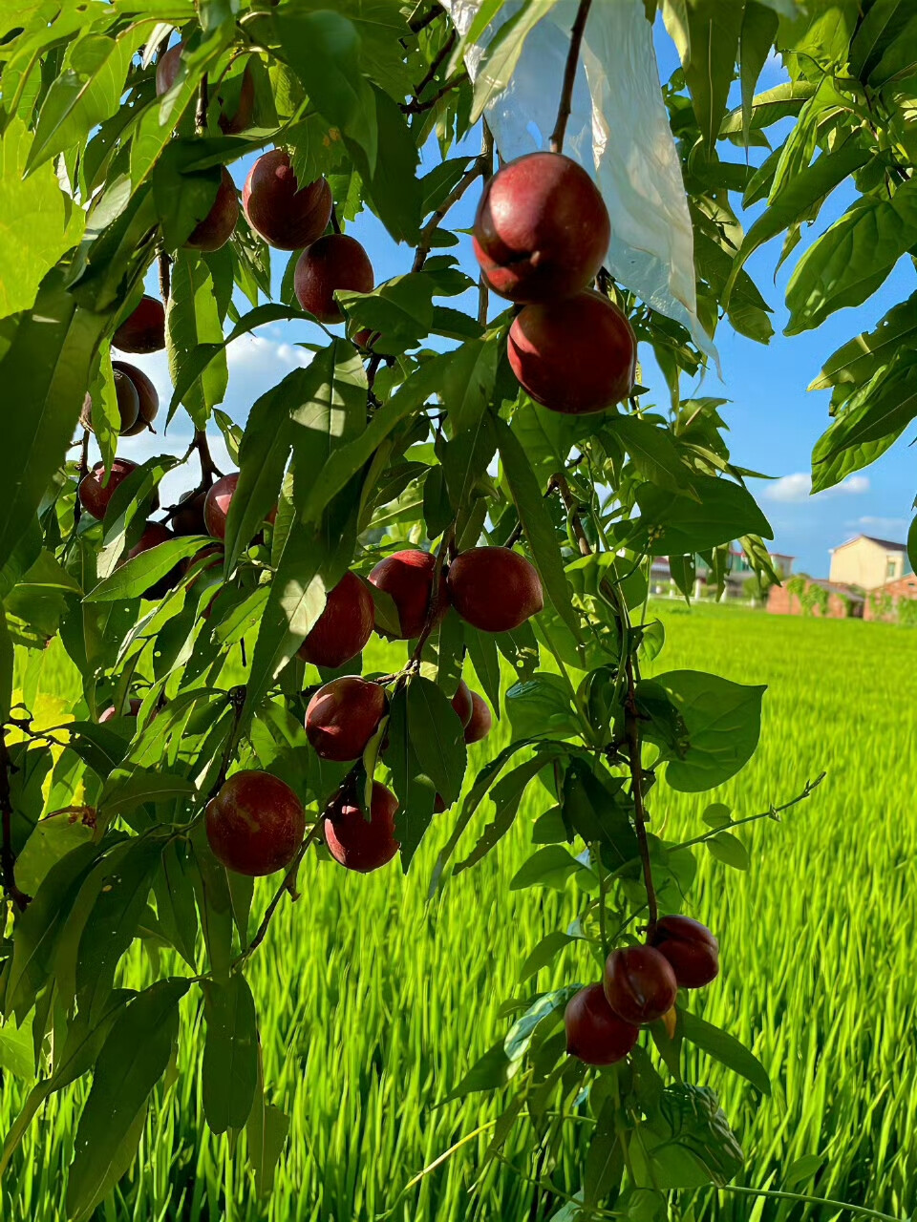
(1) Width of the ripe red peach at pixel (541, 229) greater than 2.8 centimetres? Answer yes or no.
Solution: yes
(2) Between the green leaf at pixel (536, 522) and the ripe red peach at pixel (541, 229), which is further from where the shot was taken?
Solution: the green leaf
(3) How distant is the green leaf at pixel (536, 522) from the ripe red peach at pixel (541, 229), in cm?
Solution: roughly 14.2 centimetres
